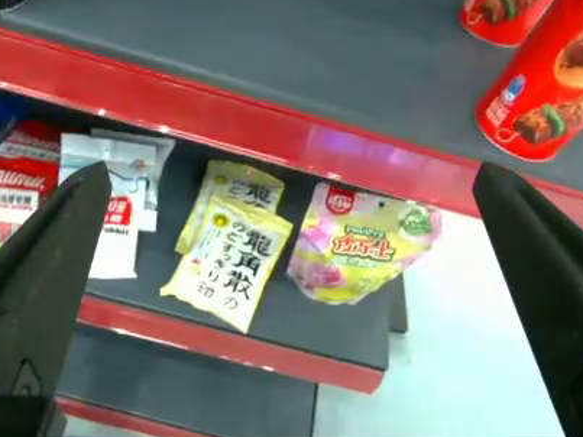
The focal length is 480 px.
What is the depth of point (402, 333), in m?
1.296
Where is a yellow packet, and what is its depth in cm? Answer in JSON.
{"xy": [223, 269], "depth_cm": 68.9}
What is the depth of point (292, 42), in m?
0.375
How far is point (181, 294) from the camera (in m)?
0.659
